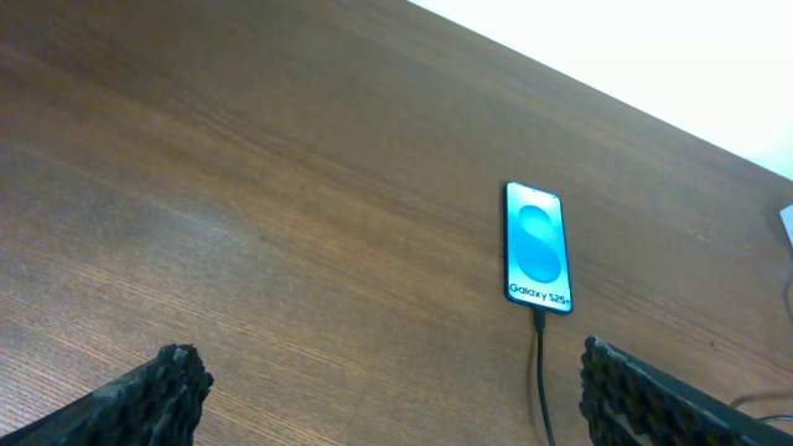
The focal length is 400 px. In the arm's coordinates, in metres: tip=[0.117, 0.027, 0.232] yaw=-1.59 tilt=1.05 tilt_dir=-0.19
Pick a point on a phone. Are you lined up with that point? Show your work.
Phone: at (535, 245)
Spot straight below the gripper: (298, 443)
Error right in the picture: about 0.232 m
Error up in the picture: about 0.202 m
Picture right, in the arm's axes = (cos(yaw), sin(yaw)) = (cos(-1.59), sin(-1.59)) = (-0.019, -1.000)
Picture up, in the arm's axes = (-sin(yaw), cos(yaw)) = (1.000, -0.019)
Move = error right * picture right + error up * picture up = 0.232 * (-0.019, -1.000) + 0.202 * (1.000, -0.019) = (0.198, -0.236) m
Target = tip + move = (0.117, 0.027) + (0.198, -0.236) = (0.315, -0.209) m
Distance to move = sqrt(0.198^2 + (-0.236)^2) = 0.308 m
Lined up (within 0.02 m)? 0.308 >= 0.02, so no
